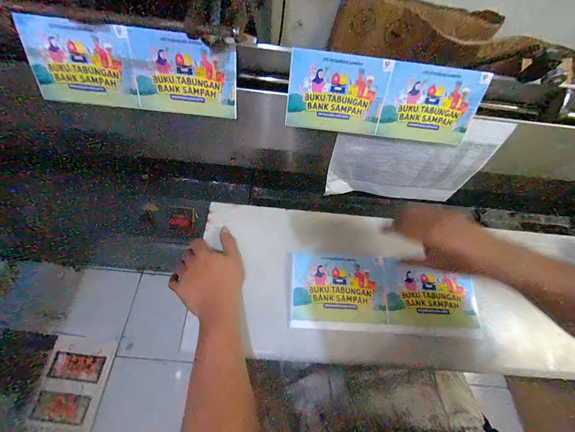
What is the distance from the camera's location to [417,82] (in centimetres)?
38.1

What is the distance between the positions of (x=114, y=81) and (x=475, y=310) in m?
0.691

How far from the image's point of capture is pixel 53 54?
361 millimetres

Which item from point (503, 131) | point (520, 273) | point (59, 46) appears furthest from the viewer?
point (520, 273)

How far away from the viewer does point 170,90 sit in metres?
0.387

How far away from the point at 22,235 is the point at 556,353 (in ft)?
2.791

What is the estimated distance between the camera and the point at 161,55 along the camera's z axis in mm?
364

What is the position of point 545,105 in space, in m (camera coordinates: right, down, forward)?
(0.412, -0.176, 0.391)

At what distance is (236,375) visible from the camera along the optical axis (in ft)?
1.028

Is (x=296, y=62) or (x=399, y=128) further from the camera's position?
(x=399, y=128)

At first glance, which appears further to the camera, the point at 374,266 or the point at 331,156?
the point at 331,156

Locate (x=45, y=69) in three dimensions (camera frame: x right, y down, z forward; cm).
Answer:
(-36.6, -22.0, 37.1)

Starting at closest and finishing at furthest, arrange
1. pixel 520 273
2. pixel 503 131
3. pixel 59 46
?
1. pixel 59 46
2. pixel 503 131
3. pixel 520 273

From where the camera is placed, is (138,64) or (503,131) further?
(503,131)

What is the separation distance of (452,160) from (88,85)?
0.636 m

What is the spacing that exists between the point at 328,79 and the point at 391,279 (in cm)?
33.8

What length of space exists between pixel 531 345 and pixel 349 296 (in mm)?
304

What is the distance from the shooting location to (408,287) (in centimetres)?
40.9

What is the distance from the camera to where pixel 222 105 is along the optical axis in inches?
15.67

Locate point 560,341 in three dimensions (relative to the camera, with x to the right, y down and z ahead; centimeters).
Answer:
(40.9, 18.9, 36.6)

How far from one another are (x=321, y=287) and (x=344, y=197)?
0.251 meters

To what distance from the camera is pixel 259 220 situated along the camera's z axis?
446 millimetres

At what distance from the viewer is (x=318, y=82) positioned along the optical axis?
38.1 centimetres
